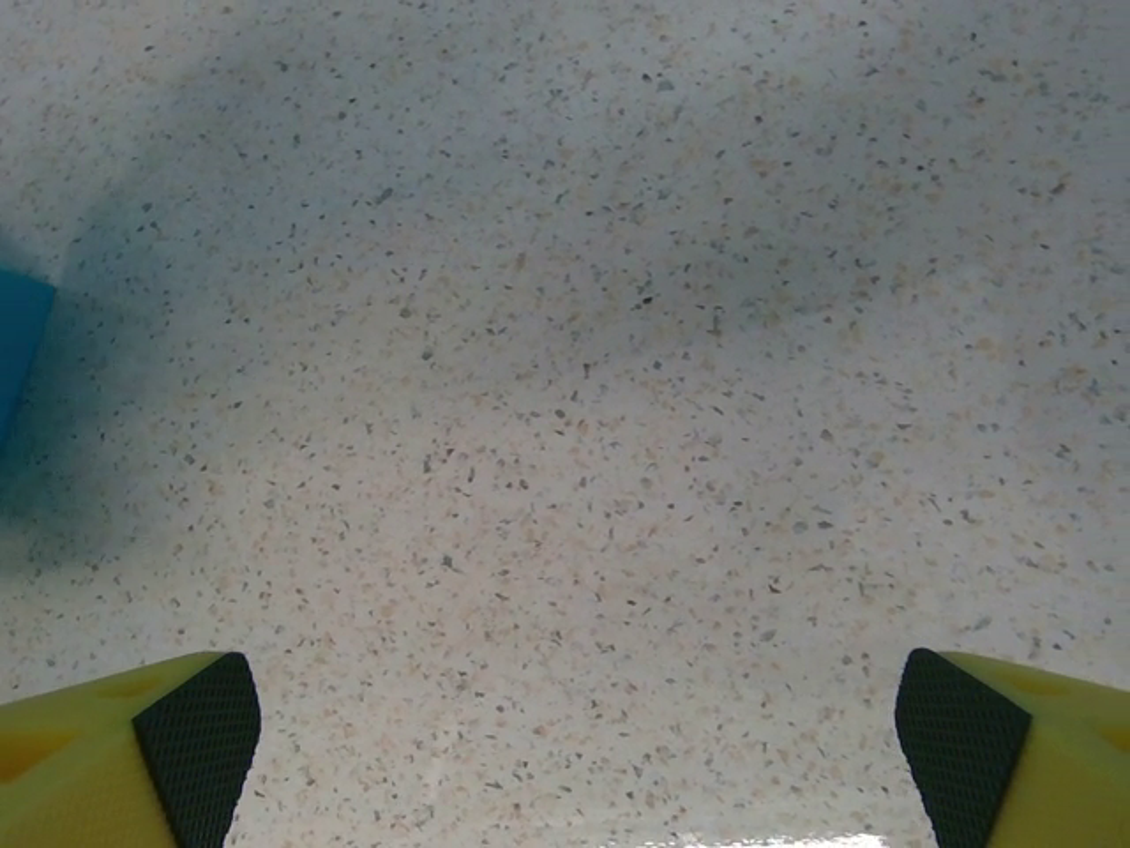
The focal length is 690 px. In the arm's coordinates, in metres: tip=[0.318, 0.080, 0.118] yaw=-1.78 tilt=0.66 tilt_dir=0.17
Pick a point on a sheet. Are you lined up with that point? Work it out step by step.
Sheet: at (20, 338)
Where the gripper would land if it went straight down: (684, 606)
Error right in the image ≈ -0.262 m
Error up in the image ≈ 0.102 m
Image right, in the arm's axes = (cos(yaw), sin(yaw)) = (cos(-1.78), sin(-1.78)) = (-0.208, -0.978)
Image up, in the arm's axes = (-sin(yaw), cos(yaw)) = (0.978, -0.208)
Move = error right × image right + error up × image up = -0.262 × (-0.208, -0.978) + 0.102 × (0.978, -0.208) = (0.154, 0.235) m
Goal = tip + move = (0.318, 0.080) + (0.154, 0.235) = (0.472, 0.315) m
Length of the move = √(0.154² + 0.235²) = 0.281 m
Lined up (within 0.02 m)? 0.281 ≥ 0.02, so no
